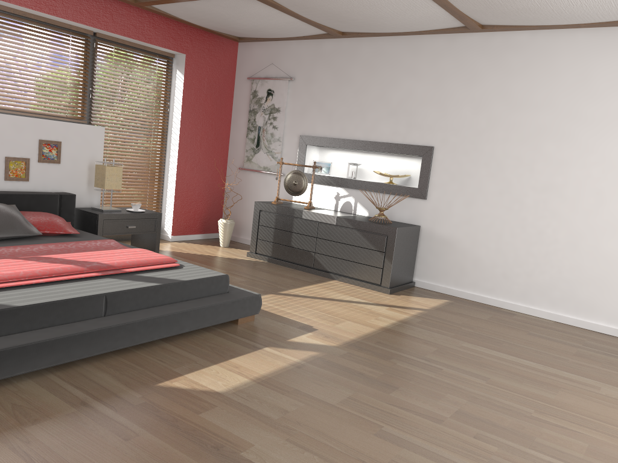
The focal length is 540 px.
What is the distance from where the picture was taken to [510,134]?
15.4ft

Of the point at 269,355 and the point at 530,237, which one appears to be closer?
the point at 269,355

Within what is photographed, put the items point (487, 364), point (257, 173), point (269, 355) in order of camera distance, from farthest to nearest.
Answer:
point (257, 173) > point (487, 364) > point (269, 355)

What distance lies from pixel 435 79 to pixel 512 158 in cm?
106

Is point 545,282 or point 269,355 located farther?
point 545,282

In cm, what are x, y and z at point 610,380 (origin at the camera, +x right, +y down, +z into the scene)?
(183, 91, 326)

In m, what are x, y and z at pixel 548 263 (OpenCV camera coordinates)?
(2.04, 0.27, 4.56)

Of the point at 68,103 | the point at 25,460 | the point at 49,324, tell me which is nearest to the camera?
the point at 25,460

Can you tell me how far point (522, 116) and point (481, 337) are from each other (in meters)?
2.03

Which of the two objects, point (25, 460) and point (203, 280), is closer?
point (25, 460)

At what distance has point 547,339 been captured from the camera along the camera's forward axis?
157 inches

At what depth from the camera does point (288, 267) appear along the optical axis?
5472 millimetres

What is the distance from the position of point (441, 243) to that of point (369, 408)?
2.87 meters

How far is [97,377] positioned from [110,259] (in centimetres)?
101

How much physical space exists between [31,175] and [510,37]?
434cm

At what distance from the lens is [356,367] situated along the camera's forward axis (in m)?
3.00

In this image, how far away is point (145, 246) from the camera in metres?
5.43

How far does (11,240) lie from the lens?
3799 millimetres

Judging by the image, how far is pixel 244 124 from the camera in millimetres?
6509

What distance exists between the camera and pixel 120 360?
2.73 m

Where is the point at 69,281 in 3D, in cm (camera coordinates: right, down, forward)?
(-131, 28, 294)

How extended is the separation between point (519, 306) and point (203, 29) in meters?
4.26

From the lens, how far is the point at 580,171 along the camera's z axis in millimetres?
4385
